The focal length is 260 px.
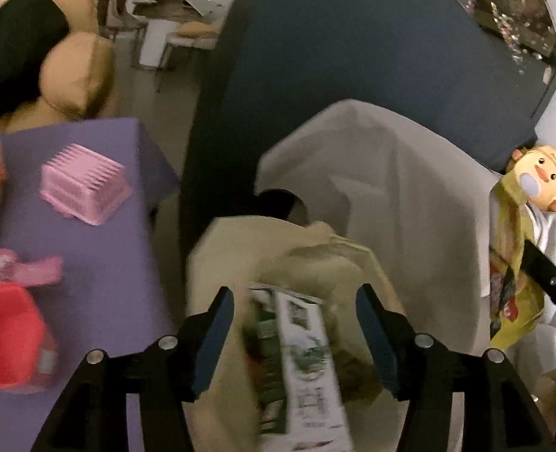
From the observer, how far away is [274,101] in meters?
0.336

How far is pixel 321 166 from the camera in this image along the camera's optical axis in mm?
374

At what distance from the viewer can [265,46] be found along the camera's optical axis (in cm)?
27.1

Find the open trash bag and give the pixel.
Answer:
[227,263]

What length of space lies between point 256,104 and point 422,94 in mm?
297

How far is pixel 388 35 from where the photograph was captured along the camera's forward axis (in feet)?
0.919

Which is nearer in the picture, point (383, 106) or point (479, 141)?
point (383, 106)

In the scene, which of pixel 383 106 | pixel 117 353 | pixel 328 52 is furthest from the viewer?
pixel 383 106

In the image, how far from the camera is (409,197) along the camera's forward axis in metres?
0.241

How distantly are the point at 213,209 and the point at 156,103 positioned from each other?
1642mm

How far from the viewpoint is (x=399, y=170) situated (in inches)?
9.99

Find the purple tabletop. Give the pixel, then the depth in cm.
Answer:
(97,230), 18.1 cm

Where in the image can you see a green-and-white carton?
[303, 376]

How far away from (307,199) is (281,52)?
0.228 metres

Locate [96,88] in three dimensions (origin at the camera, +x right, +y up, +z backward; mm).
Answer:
(-316, 236, -322)

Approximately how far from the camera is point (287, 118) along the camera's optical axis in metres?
0.361

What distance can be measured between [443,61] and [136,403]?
58.3cm

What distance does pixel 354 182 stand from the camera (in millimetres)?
311

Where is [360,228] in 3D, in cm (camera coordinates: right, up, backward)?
(9.6, -0.3, -29.3)

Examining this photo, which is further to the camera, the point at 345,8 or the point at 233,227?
the point at 345,8
